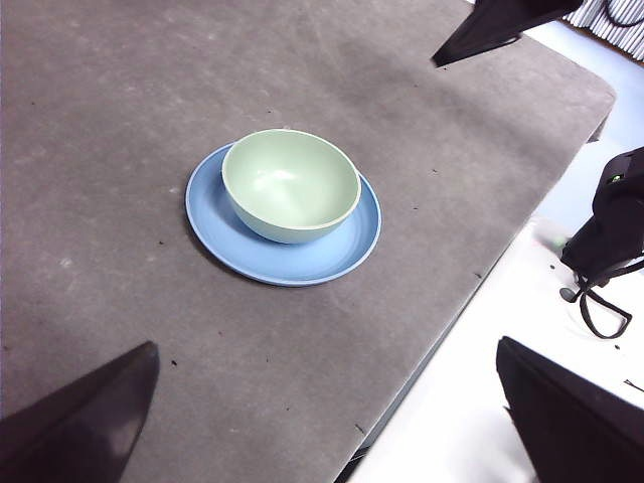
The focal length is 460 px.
The depth of the spot at 312,170 is 19.7in.
The spot at 69,176 and the spot at 322,458 are 14.2in apart.
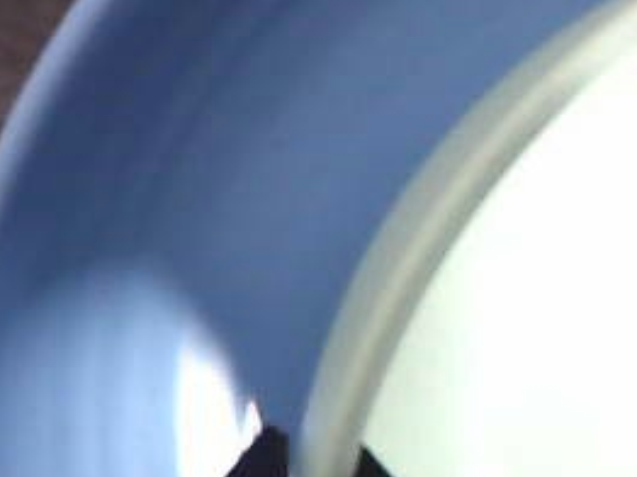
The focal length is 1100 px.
The depth of the spot at 519,376 is 6.0in.
The spot at 519,376 and the spot at 103,256 are 2.3in apart.
